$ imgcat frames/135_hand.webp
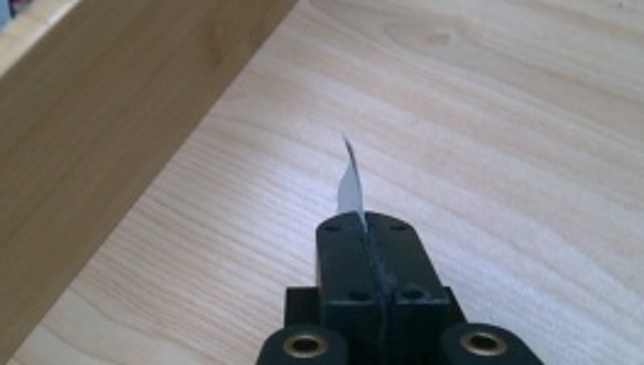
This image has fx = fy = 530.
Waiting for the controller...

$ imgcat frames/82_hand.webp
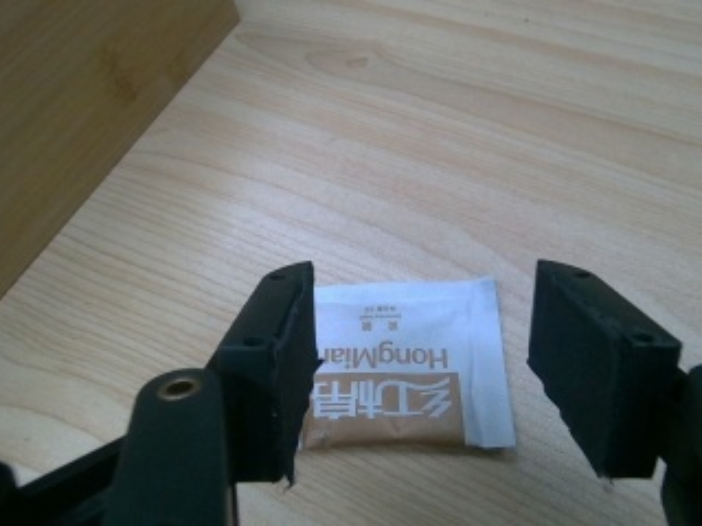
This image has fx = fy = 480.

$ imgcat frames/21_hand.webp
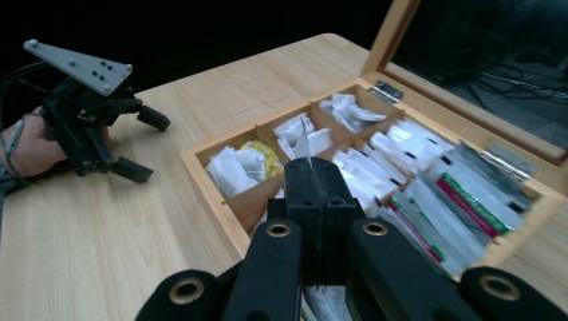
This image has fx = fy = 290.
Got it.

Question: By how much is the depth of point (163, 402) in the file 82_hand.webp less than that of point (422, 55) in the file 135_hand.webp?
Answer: 6.2in

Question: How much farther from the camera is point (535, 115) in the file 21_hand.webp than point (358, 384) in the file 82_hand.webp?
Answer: 47.4in

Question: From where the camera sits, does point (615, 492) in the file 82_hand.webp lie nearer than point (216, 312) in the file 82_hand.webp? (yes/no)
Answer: yes

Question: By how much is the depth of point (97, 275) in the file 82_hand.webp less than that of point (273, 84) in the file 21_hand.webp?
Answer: 12.4in

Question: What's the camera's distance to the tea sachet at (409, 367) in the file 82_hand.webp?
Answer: 5.4in

